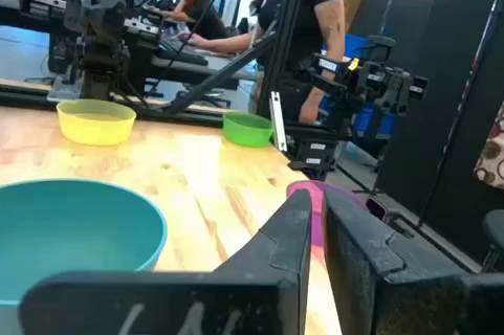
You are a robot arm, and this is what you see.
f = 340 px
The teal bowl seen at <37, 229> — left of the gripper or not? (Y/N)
Y.
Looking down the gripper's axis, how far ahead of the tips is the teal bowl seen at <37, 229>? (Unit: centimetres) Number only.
15.1
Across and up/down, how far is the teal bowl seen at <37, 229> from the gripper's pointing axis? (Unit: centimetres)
22.7 to the left; 10.9 down
